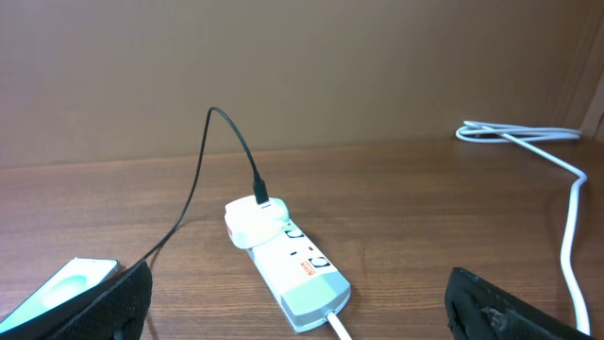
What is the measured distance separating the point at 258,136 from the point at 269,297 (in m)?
0.38

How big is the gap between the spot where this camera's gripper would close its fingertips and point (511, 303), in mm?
55

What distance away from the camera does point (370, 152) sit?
587 millimetres

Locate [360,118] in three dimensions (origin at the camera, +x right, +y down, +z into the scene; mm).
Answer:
(122, -99, 603)

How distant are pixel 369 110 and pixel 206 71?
31.6 centimetres

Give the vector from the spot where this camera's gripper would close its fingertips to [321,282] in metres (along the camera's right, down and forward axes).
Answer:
(0.021, 0.072, 0.193)

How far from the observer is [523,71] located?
0.56 m

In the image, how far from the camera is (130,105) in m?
0.59

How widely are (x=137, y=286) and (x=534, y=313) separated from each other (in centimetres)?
10.0

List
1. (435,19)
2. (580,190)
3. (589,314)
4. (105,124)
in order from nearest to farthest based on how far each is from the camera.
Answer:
(589,314) < (580,190) < (435,19) < (105,124)

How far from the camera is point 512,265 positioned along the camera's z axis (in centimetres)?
31.6

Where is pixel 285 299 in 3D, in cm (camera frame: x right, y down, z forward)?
(-1.2, 11.7, 27.4)

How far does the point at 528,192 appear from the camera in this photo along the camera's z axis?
430 mm

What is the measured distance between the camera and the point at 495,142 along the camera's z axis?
58.3 centimetres

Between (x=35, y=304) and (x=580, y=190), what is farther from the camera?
(x=580, y=190)

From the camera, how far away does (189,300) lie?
0.31m

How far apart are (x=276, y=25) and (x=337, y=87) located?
0.498 feet

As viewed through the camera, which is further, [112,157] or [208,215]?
[112,157]

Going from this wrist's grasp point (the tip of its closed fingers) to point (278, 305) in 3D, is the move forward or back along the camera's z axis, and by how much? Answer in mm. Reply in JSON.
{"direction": "forward", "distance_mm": 202}

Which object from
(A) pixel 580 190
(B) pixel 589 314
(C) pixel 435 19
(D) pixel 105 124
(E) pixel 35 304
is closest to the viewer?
(B) pixel 589 314

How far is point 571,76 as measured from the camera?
0.56 meters

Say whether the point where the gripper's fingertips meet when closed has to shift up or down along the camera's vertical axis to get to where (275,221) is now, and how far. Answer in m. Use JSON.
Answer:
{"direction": "down", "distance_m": 0.023}

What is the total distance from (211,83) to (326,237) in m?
0.37

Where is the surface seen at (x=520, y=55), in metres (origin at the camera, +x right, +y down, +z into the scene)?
(0.398, -0.204, 0.544)

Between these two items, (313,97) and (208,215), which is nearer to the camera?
(208,215)

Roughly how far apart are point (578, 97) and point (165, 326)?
0.78 meters

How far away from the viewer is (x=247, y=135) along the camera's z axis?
2.040 ft
